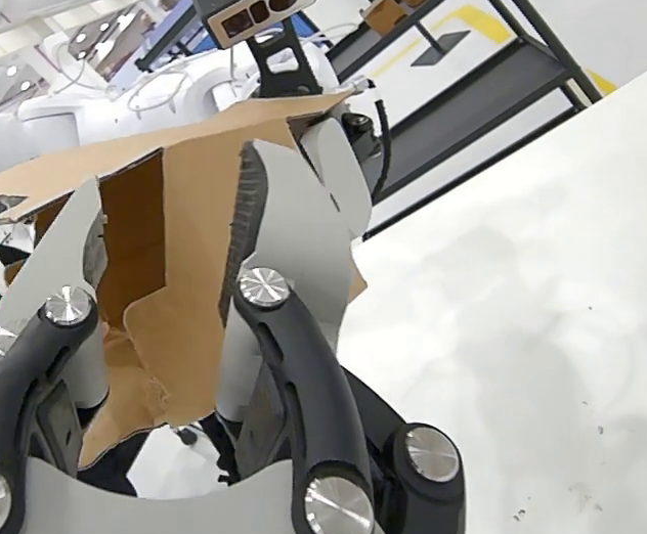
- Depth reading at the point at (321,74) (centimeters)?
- Around 33.7 cm.
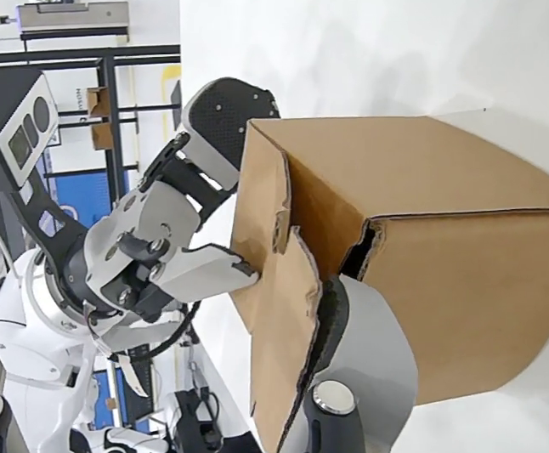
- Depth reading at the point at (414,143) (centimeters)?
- Around 16.3 cm.
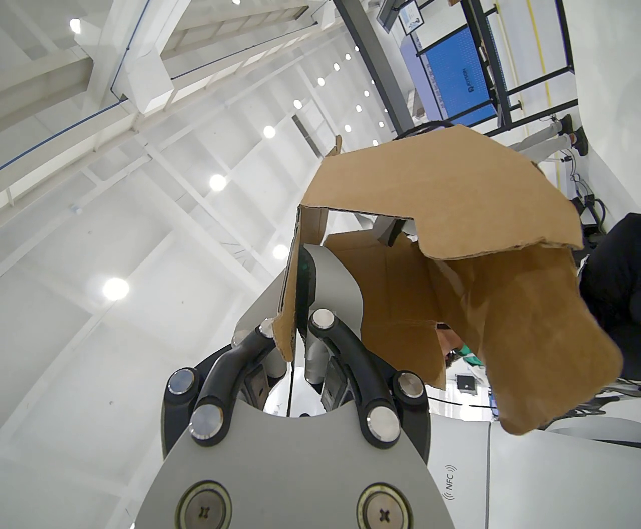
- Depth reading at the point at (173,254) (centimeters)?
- Around 304.0 cm.
